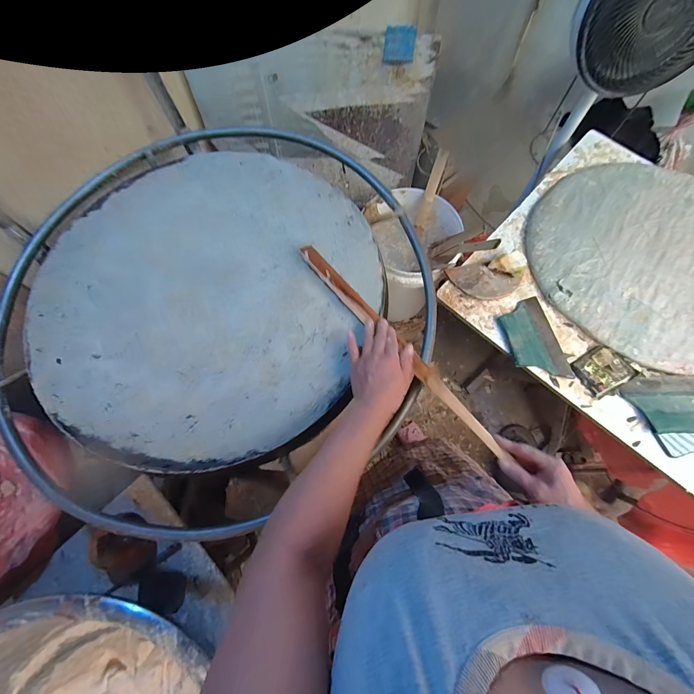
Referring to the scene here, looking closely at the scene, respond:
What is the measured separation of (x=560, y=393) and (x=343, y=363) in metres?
0.509

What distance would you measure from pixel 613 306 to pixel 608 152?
55.5 centimetres

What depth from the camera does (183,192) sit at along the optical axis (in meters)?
0.644

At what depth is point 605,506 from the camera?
1.104 m

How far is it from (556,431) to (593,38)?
3.875ft

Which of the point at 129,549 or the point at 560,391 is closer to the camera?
the point at 129,549

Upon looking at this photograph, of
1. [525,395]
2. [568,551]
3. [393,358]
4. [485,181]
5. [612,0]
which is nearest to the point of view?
[568,551]

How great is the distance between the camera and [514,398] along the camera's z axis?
136.8 cm

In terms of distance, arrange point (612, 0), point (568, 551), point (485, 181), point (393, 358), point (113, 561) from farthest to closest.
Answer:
point (485, 181)
point (612, 0)
point (113, 561)
point (393, 358)
point (568, 551)

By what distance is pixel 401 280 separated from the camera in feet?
2.672

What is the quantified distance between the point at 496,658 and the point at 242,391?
1.416 ft

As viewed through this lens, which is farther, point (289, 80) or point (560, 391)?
point (289, 80)

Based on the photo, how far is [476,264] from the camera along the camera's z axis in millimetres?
785

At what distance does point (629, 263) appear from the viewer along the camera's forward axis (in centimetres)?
79.3

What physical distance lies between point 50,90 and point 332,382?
0.826 m

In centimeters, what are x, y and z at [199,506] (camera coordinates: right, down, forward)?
(-62.6, 67.5, 131.7)

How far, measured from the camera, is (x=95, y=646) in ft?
1.832

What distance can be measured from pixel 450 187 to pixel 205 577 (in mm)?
1945

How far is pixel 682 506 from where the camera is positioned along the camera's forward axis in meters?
0.931

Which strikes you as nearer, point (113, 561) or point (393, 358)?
point (393, 358)

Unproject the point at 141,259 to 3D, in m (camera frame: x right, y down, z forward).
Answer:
(-0.385, -0.164, 0.584)

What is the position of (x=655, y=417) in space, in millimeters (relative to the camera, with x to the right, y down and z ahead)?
(648, 148, 653)

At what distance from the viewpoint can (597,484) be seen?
1.159m
